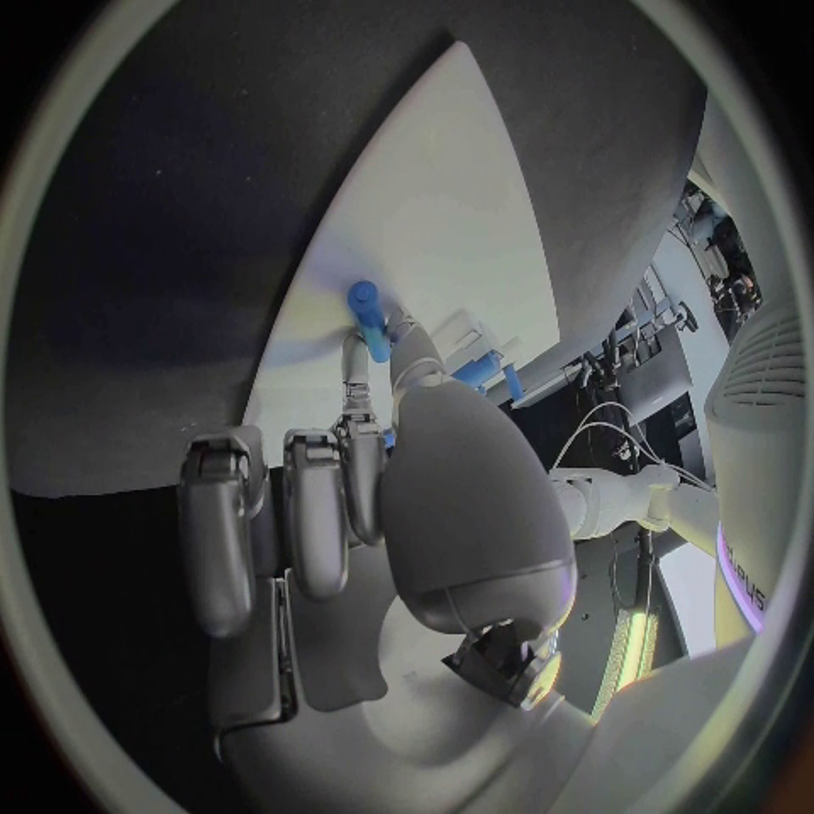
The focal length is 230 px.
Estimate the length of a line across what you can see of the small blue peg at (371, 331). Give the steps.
True span ≈ 4.3 cm
Edge pixels: (359, 283), (379, 361)
Span in the image = √((379 − 359)² + (361 − 283)²) = 81 px
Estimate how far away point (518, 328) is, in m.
0.21
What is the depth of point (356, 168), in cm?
5.8
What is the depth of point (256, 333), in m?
0.10
